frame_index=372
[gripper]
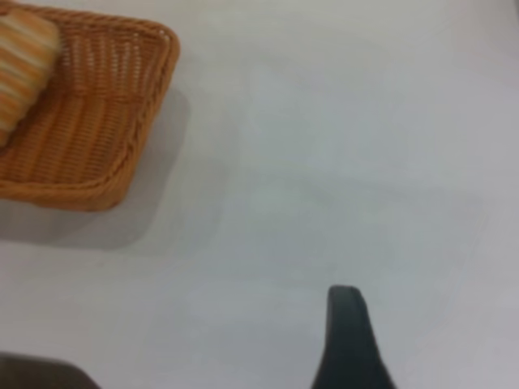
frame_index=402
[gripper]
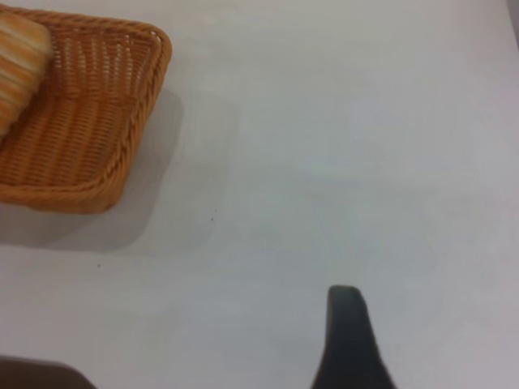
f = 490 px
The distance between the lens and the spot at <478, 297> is 43.9 cm.
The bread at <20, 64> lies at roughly 44.8 cm from the camera.
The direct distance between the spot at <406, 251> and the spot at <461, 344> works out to 9.1 cm.
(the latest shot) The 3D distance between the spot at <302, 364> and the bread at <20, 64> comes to 36.0 cm.
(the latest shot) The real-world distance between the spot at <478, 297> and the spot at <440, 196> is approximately 10.4 cm.
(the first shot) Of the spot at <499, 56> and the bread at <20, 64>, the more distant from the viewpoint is the spot at <499, 56>.
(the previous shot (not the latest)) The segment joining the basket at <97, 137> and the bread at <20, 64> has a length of 9.2 cm.
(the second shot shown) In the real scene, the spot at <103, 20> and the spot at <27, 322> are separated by 27.7 cm, point to point.
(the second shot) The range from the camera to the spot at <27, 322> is 40.6 cm.
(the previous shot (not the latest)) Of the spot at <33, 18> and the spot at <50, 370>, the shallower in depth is the spot at <50, 370>.
